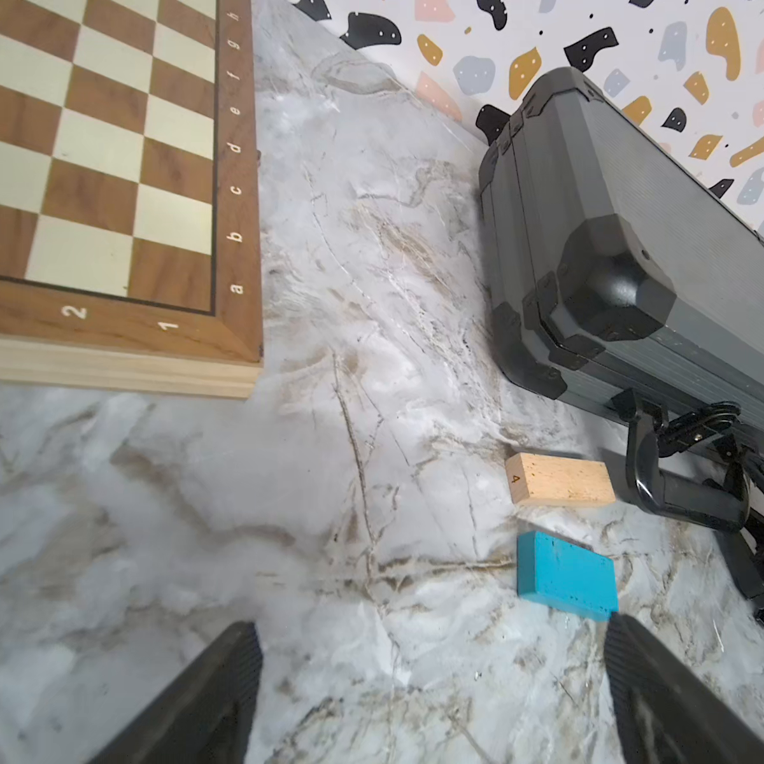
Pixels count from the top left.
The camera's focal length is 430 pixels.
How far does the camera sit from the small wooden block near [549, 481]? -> The camera is 24.4 centimetres from the small wooden block near [549, 481].
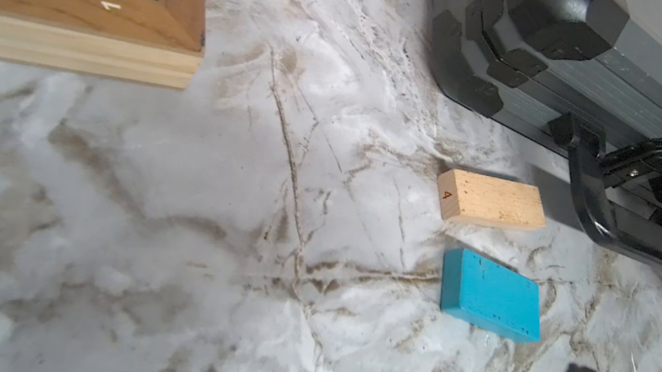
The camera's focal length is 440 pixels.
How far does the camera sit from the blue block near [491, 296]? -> The camera is 22.7 centimetres from the blue block near [491, 296].
